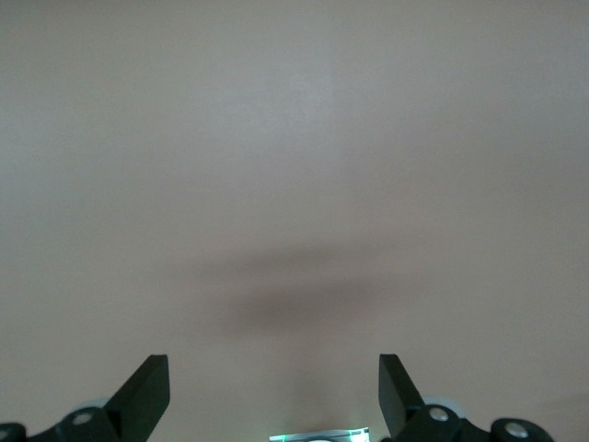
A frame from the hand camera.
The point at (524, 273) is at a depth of 63.5 cm.
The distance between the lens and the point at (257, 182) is 60.6 cm.
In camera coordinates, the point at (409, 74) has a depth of 57.8 cm.
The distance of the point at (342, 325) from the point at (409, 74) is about 44.6 cm.
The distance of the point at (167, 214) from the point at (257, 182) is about 16.4 cm.
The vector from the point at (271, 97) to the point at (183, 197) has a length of 22.5 cm.
